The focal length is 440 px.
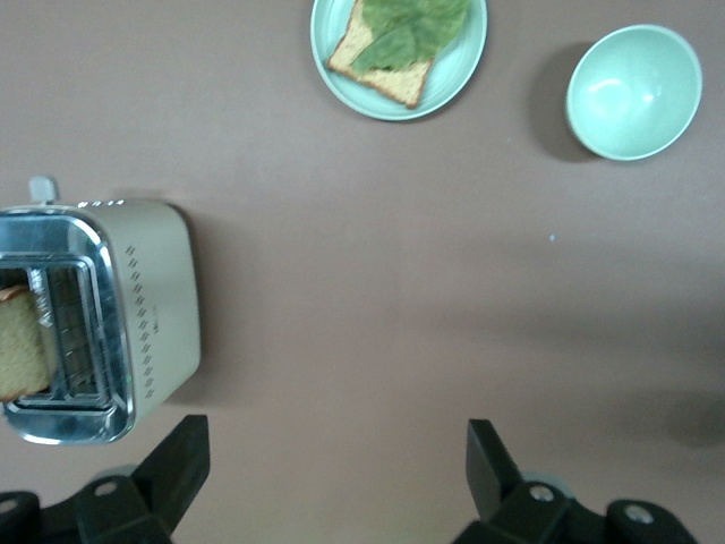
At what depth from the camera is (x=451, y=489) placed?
0.632 m

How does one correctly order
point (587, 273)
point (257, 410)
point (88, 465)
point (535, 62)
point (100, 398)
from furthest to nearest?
point (88, 465) > point (257, 410) > point (587, 273) > point (535, 62) > point (100, 398)

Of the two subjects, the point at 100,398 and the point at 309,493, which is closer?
the point at 100,398

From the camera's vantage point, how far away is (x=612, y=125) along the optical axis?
50.7cm

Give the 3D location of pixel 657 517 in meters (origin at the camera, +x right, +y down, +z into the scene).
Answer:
(0.064, 0.053, 0.096)

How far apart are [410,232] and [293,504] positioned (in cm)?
44.4

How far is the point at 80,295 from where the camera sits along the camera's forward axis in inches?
17.52

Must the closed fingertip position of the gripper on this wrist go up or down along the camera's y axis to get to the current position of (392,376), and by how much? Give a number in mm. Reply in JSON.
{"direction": "down", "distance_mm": 75}

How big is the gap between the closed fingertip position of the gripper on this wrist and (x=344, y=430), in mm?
489

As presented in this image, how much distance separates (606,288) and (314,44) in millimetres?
466

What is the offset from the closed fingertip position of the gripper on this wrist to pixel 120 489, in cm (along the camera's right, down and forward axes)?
(-5.0, -1.0, -5.7)

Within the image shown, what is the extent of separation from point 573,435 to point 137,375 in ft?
1.829

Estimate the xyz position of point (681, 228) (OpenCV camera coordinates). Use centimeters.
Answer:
(38.8, -6.0, 53.5)

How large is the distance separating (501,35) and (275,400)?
55.3 centimetres

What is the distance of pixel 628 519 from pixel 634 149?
1.659 ft

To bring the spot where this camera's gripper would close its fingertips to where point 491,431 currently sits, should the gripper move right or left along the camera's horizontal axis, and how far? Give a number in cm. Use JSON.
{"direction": "right", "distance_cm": 5.1}

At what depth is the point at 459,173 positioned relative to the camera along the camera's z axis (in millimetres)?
544

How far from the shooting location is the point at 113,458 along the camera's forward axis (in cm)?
66.9

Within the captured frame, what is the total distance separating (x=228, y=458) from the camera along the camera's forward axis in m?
0.652

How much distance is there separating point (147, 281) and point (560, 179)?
19.45 inches

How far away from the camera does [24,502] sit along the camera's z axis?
0.337ft

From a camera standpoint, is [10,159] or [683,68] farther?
[10,159]

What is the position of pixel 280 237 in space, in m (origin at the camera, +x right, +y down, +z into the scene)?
(-0.113, -0.052, 0.578)

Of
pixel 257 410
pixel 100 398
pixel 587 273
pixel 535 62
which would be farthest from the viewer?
pixel 257 410

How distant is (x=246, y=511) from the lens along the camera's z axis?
2.193ft

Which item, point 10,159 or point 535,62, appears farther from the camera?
point 10,159

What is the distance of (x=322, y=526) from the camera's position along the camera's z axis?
26.09 inches
